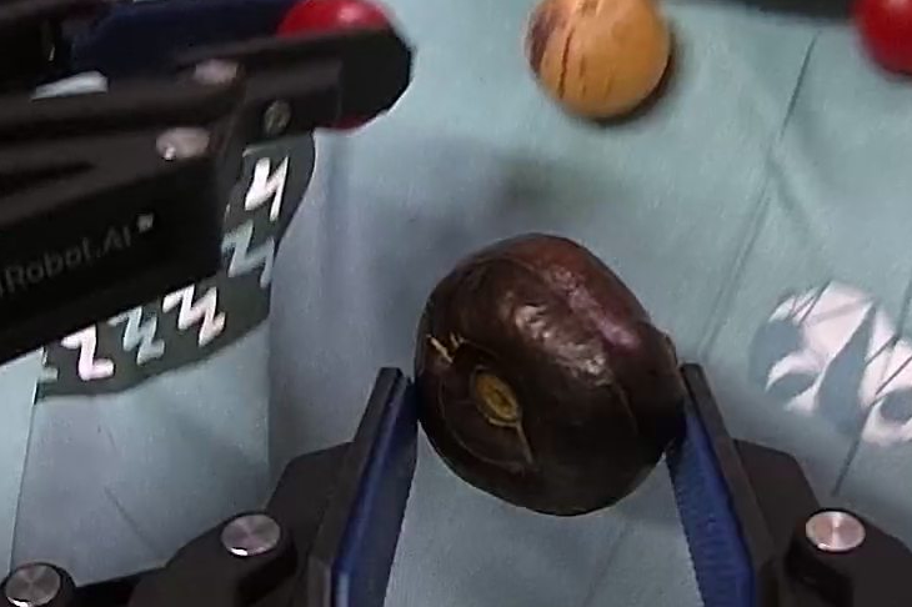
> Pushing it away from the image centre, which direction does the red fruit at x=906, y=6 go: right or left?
Right
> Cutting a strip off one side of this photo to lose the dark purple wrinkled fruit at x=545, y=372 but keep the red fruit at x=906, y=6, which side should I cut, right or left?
Left
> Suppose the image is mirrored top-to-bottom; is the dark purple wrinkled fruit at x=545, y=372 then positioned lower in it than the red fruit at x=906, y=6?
No
